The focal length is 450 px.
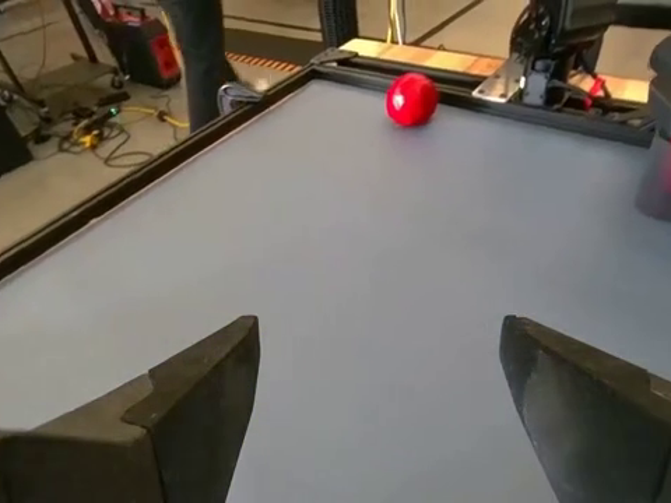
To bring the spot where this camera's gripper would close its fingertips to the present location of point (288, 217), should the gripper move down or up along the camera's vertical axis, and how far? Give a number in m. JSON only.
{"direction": "up", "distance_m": 0.059}

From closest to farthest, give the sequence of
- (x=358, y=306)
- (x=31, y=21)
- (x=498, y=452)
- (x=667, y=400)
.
(x=667, y=400) < (x=498, y=452) < (x=358, y=306) < (x=31, y=21)

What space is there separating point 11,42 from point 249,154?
3.752 metres

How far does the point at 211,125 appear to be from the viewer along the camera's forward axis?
66.1 centimetres

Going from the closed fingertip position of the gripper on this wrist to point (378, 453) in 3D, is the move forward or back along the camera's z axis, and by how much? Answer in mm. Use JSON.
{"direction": "forward", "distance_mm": 202}

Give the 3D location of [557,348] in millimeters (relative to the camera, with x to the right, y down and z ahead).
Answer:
(42, 18, 84)

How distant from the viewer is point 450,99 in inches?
25.59

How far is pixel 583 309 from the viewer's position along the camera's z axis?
1.236 feet

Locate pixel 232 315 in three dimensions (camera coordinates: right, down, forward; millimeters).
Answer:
(-94, 59, 417)

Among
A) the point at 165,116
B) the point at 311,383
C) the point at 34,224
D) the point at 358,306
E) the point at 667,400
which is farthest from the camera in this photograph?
the point at 165,116

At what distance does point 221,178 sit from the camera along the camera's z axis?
1.909ft

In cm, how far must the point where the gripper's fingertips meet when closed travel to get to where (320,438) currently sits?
24.4

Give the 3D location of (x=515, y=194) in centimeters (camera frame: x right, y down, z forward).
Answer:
(19.7, -6.2, 49.4)

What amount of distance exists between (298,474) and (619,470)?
0.911 feet

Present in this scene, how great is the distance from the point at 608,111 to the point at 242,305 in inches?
20.30

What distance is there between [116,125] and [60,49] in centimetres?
119.0

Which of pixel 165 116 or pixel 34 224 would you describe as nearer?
pixel 34 224

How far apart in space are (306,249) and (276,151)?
202mm

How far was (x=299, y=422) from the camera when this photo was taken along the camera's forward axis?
1.096 ft

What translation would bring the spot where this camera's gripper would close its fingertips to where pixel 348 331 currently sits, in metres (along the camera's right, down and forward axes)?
(0.000, 0.049, 0.279)

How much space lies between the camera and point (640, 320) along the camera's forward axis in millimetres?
363

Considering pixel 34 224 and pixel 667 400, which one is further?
pixel 34 224

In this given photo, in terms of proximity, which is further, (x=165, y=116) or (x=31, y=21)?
(x=31, y=21)

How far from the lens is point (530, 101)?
58.7 centimetres

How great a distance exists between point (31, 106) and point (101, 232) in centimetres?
304.6

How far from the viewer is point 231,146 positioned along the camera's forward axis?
2.094 ft

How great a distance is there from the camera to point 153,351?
1.301 ft
